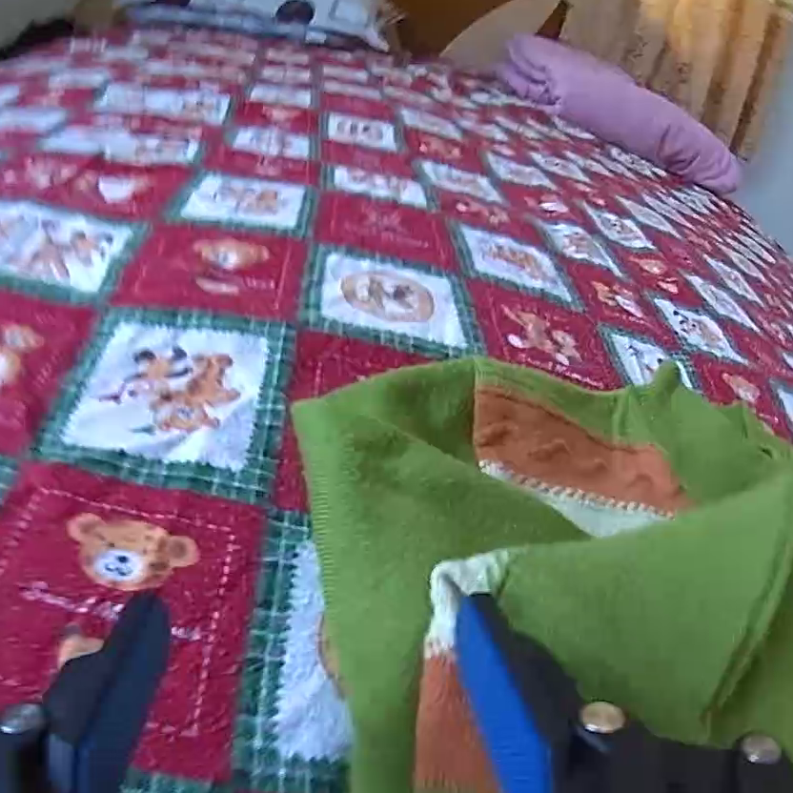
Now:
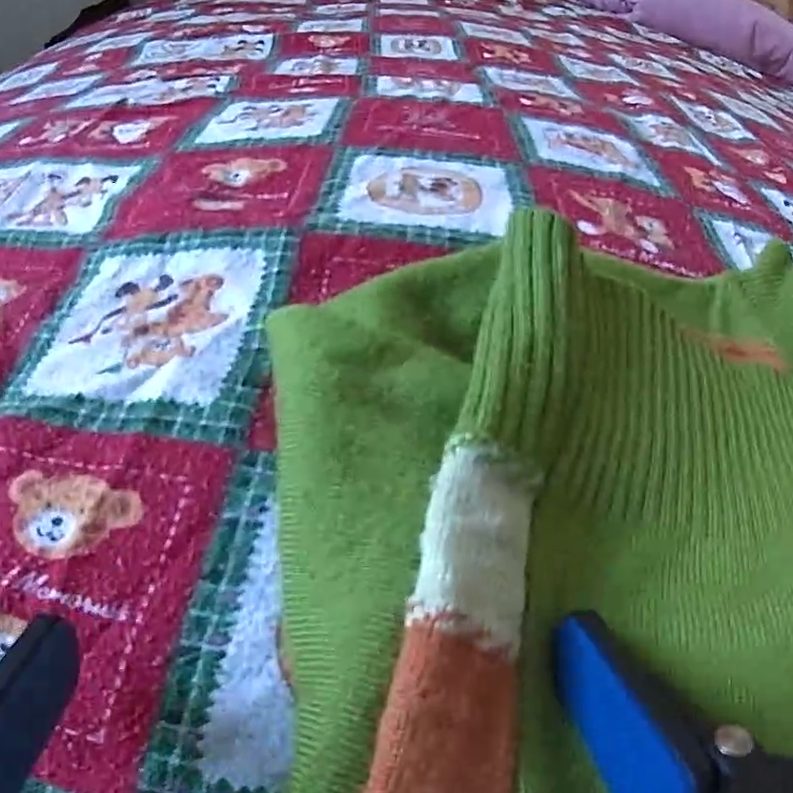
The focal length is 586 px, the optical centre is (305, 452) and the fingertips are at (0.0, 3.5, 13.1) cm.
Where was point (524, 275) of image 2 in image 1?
[483, 392]
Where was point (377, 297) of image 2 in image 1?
[378, 397]
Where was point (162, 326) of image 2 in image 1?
[183, 395]
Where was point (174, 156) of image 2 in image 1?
[164, 226]
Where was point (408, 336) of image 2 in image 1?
[404, 430]
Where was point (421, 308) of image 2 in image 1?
[409, 407]
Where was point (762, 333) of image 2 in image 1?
[652, 438]
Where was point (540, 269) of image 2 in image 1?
[492, 385]
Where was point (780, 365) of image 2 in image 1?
[665, 462]
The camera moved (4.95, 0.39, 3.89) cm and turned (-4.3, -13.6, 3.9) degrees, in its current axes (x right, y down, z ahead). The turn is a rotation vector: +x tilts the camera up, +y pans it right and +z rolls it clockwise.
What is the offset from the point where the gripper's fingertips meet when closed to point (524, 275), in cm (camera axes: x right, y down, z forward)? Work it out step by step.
Same point in image 1: (483, 392)
Lens distortion: large, but it has little effect on this depth
Without the rotation = (483, 392) rotated by (4.3, 13.6, -3.9) degrees = (647, 319)
Disparity in x = 647 - 524 = 123 px
Pixels from centre = 647 - 305 = 342 px
Depth = (focal length * move right - pixels from centre * move ahead) / disparity = (586 * 4.95 - 342 * 3.89) / 123 = (2900.7 - 1330.38) / 123 = 1570.32 / 123 = 12.8 cm
Right of the camera ≈ 5.2 cm
Down from the camera ≈ -4.2 cm
Offset = (right, down, depth) - fingertips = (5.2, -4.2, 12.8) - (0.0, 3.5, 13.1) = (5.2, -7.7, -0.3) cm
If I closed now, would that point be between the fingertips? no
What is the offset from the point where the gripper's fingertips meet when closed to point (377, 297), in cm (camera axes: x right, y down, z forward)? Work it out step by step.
Same point in image 1: (378, 397)
Lens distortion: small
Without the rotation = (378, 397) rotated by (4.3, 13.6, -3.9) degrees = (522, 337)
Disparity in x = 522 - 377 = 145 px
Pixels from centre = 522 - 305 = 217 px
Depth = (focal length * move right - pixels from centre * move ahead) / disparity = (586 * 4.95 - 217 * 3.89) / 145 = (2900.7 - 844.13) / 145 = 2056.57 / 145 = 14.2 cm
Right of the camera ≈ 1.8 cm
Down from the camera ≈ -3.9 cm
Offset = (right, down, depth) - fingertips = (1.8, -3.9, 14.2) - (0.0, 3.5, 13.1) = (1.8, -7.4, 1.1) cm
If I closed now, would that point be between the fingertips? no
